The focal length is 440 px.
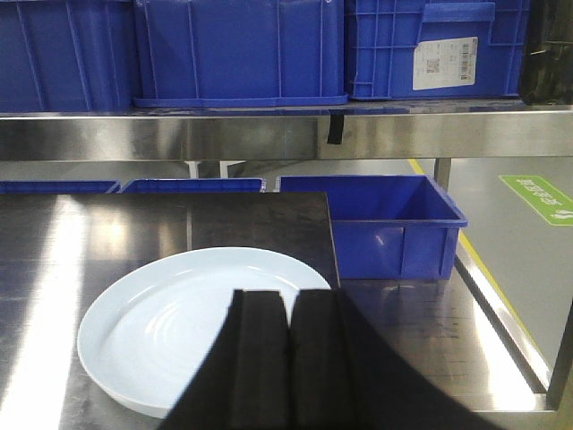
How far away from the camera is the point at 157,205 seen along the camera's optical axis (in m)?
0.575

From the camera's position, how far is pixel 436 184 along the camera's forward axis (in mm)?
1320

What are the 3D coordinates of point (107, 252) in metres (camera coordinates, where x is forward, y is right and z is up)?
(0.464, -0.185, -0.052)

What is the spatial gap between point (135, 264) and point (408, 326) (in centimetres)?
76.3

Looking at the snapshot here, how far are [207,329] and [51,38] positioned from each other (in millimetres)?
497

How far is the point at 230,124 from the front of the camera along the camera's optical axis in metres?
0.573

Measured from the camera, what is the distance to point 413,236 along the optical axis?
1158 millimetres

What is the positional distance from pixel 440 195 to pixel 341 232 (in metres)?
0.323

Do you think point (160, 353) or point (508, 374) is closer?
point (160, 353)

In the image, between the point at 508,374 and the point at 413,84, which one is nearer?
the point at 413,84

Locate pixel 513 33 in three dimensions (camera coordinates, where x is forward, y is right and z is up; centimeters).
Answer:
(70.8, 35.9, 26.6)

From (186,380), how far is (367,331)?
0.771 ft

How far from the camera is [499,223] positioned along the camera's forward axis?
2.075 m

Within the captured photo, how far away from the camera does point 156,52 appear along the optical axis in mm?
723

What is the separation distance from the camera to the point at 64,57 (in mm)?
626

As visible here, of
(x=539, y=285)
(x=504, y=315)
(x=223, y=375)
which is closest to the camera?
(x=223, y=375)

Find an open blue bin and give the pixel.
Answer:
(375, 219)

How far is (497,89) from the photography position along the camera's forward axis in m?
0.752
